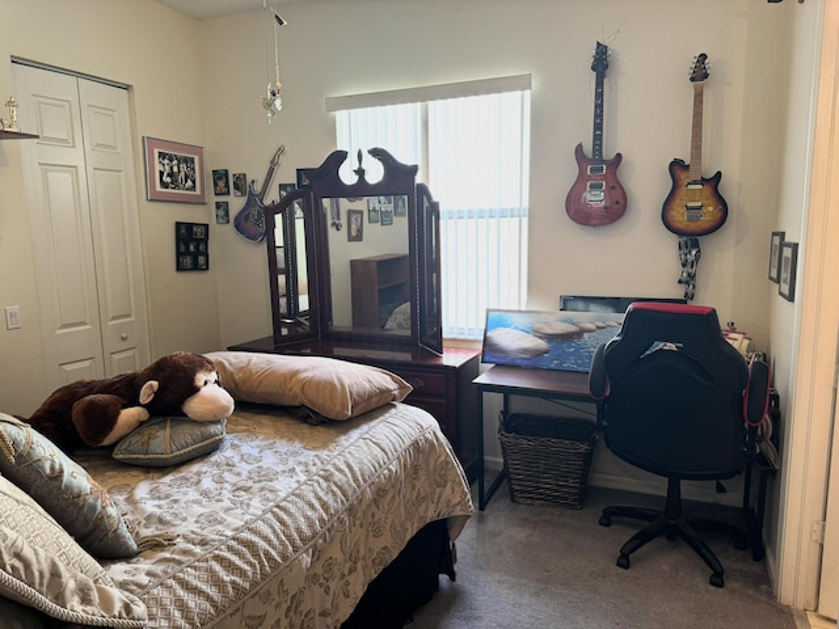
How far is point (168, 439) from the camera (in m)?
1.739
